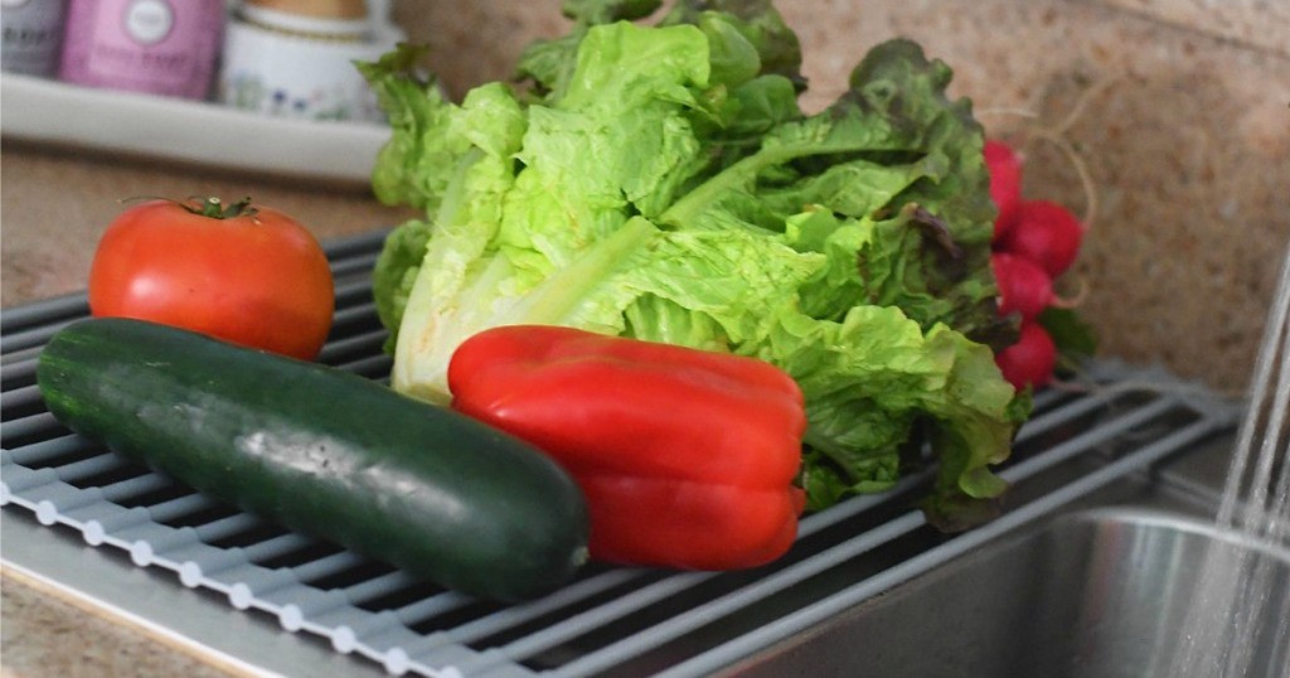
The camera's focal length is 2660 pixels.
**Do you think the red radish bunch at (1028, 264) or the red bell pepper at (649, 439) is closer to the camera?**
red bell pepper

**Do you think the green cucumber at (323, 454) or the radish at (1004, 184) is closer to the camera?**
green cucumber

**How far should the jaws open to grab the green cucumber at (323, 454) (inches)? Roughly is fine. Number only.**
2

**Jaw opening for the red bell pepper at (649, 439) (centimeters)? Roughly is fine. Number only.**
7

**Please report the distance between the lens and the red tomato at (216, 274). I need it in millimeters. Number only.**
865

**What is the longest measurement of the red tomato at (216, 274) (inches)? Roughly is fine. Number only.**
3

